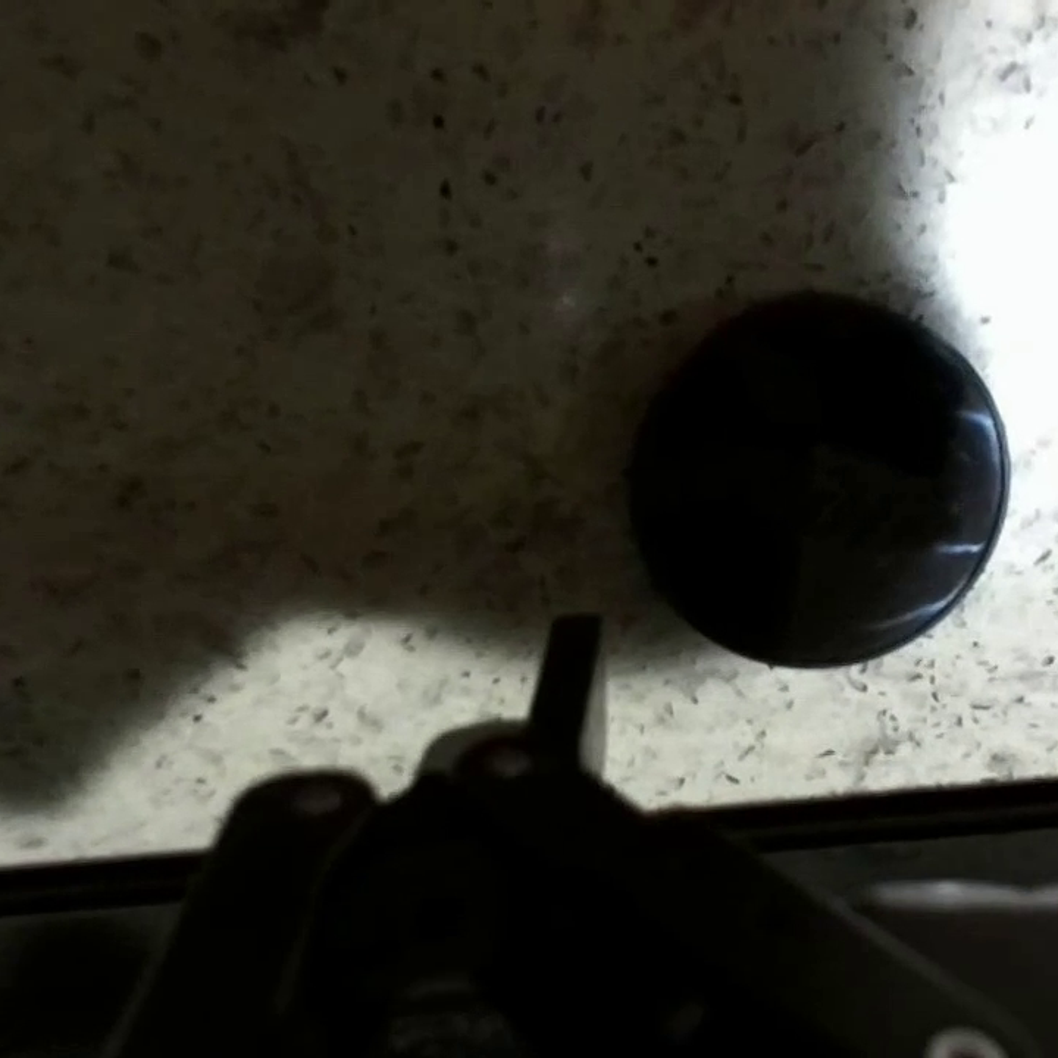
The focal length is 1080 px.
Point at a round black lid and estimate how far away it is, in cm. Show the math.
Location: (820, 445)
Edge pixels: (698, 627), (942, 341)
Size in the image = √((942 - 698)² + (627 - 341)²) = 376 px
Actual size ≈ 7.5 cm
Distance from the camera = focal length · actual size / size in the image = 1080 · 7.5 / 376 = 21.5 cm
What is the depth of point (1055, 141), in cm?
20.4
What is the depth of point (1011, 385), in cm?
22.0
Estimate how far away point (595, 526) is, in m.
0.22
